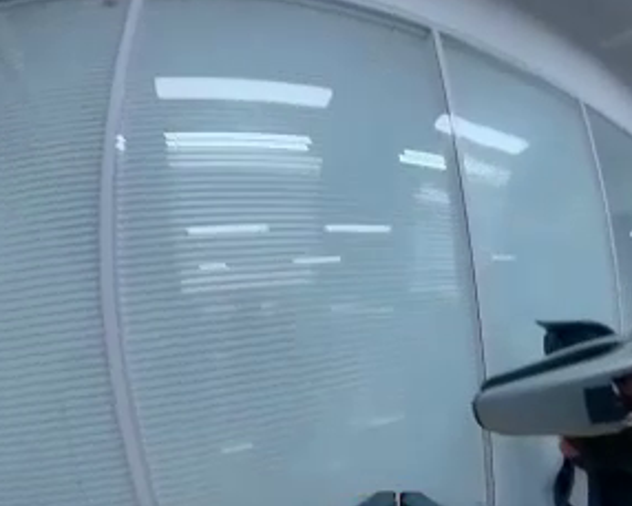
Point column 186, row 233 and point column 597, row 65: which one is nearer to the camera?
Point column 186, row 233.
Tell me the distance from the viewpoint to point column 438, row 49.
125.0 centimetres.
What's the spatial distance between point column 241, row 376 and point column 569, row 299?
135.8 centimetres.
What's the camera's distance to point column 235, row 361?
82.6 centimetres.
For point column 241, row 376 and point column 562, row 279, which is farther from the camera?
Point column 562, row 279.
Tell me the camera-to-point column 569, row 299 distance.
119.0 centimetres.
